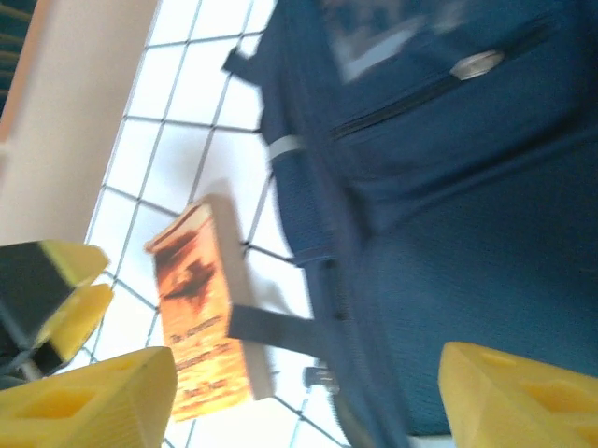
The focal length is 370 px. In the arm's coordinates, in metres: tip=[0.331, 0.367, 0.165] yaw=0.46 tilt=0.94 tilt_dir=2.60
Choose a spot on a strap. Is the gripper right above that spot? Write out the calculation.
Strap: at (252, 324)
Going straight down, the gripper lands at: (421, 350)
Gap right in the picture ≈ -0.139 m
Gap up in the picture ≈ 0.015 m
Picture right, in the arm's axes = (cos(yaw), sin(yaw)) = (cos(0.46), sin(0.46)) = (0.896, 0.444)
Picture up, in the arm's axes = (-sin(yaw), cos(yaw)) = (-0.444, 0.896)
Move = gap right × picture right + gap up × picture up = -0.139 × (0.896, 0.444) + 0.015 × (-0.444, 0.896) = (-0.131, -0.048) m
New position = tip + move = (0.331, 0.367) + (-0.131, -0.048) = (0.200, 0.319) m
Distance to move = √((-0.131)² + (-0.048)²) = 0.140 m
Lined up (within 0.02 m)? 0.140 ≥ 0.02, so no
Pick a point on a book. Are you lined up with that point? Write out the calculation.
Book: at (222, 373)
Going straight down, the gripper lands at: (421, 350)
Gap right in the picture ≈ -0.172 m
Gap up in the picture ≈ -0.021 m
Picture right, in the arm's axes = (cos(yaw), sin(yaw)) = (cos(0.46), sin(0.46)) = (0.896, 0.444)
Picture up, in the arm's axes = (-sin(yaw), cos(yaw)) = (-0.444, 0.896)
Move = gap right × picture right + gap up × picture up = -0.172 × (0.896, 0.444) + (-0.021) × (-0.444, 0.896) = (-0.145, -0.095) m
New position = tip + move = (0.331, 0.367) + (-0.145, -0.095) = (0.186, 0.272) m
Distance to move = √((-0.145)² + (-0.095)²) = 0.173 m
Lined up (within 0.02 m)? 0.173 ≥ 0.02, so no
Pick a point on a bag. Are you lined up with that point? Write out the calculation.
Bag: at (431, 131)
Going straight down, the gripper lands at: (421, 350)
Gap right in the picture ≈ 0.017 m
Gap up in the picture ≈ 0.099 m
Picture right, in the arm's axes = (cos(yaw), sin(yaw)) = (cos(0.46), sin(0.46)) = (0.896, 0.444)
Picture up, in the arm's axes = (-sin(yaw), cos(yaw)) = (-0.444, 0.896)
Move = gap right × picture right + gap up × picture up = 0.017 × (0.896, 0.444) + 0.099 × (-0.444, 0.896) = (-0.029, 0.096) m
New position = tip + move = (0.331, 0.367) + (-0.029, 0.096) = (0.302, 0.463) m
Distance to move = √((-0.029)² + 0.096²) = 0.100 m
Lined up (within 0.02 m)? 0.100 ≥ 0.02, so no
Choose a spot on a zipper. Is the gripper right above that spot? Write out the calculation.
Zipper: at (472, 67)
Going straight down, the gripper lands at: (421, 350)
Gap right in the picture ≈ 0.037 m
Gap up in the picture ≈ 0.124 m
Picture right, in the arm's axes = (cos(yaw), sin(yaw)) = (cos(0.46), sin(0.46)) = (0.896, 0.444)
Picture up, in the arm's axes = (-sin(yaw), cos(yaw)) = (-0.444, 0.896)
Move = gap right × picture right + gap up × picture up = 0.037 × (0.896, 0.444) + 0.124 × (-0.444, 0.896) = (-0.022, 0.128) m
New position = tip + move = (0.331, 0.367) + (-0.022, 0.128) = (0.309, 0.495) m
Distance to move = √((-0.022)² + 0.128²) = 0.130 m
Lined up (within 0.02 m)? 0.130 ≥ 0.02, so no
